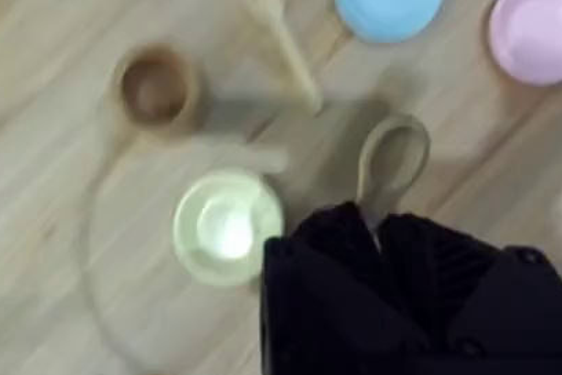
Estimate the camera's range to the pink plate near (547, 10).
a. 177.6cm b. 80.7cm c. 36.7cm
c. 36.7cm
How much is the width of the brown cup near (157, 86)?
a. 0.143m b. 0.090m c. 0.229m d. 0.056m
d. 0.056m
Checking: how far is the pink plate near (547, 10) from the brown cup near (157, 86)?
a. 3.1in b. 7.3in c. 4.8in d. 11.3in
d. 11.3in
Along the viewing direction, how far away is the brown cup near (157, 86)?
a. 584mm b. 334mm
b. 334mm
